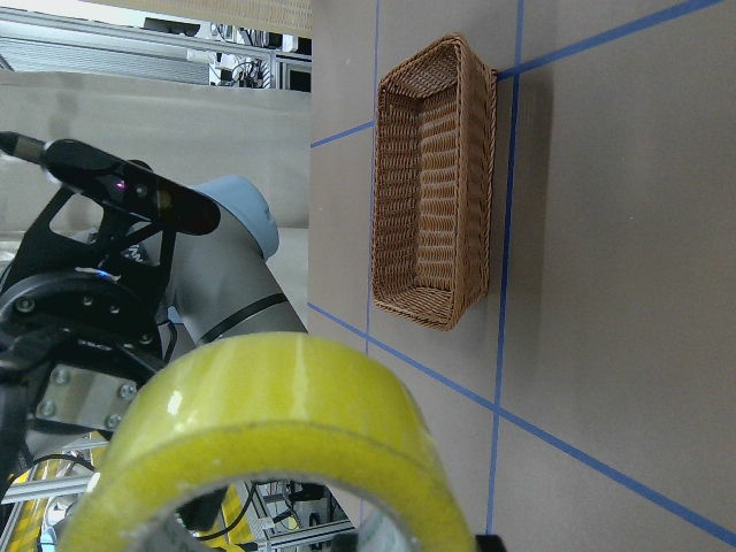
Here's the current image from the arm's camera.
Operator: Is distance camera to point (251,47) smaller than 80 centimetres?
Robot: No
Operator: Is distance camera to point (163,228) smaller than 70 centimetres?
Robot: Yes
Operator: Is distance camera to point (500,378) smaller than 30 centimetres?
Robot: No
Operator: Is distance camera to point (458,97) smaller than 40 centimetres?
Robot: No
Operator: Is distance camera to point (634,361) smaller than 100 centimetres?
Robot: Yes
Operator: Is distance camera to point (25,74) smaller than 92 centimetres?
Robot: No
